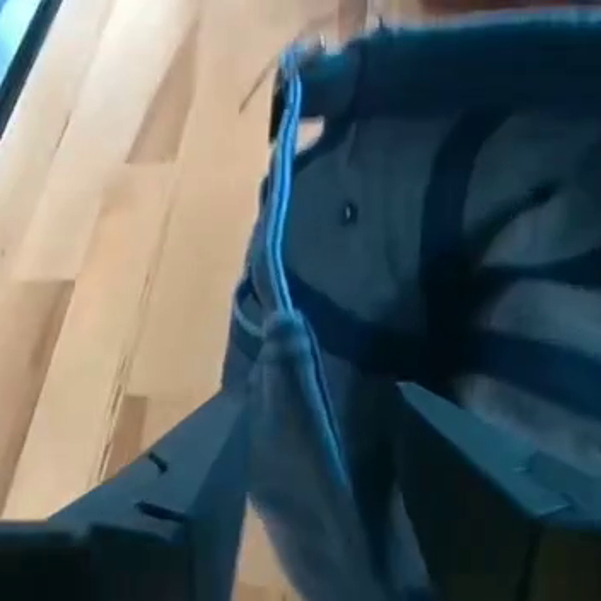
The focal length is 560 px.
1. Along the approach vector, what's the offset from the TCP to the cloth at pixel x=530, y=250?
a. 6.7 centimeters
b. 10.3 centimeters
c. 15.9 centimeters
a
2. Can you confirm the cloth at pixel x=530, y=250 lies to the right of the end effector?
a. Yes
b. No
a
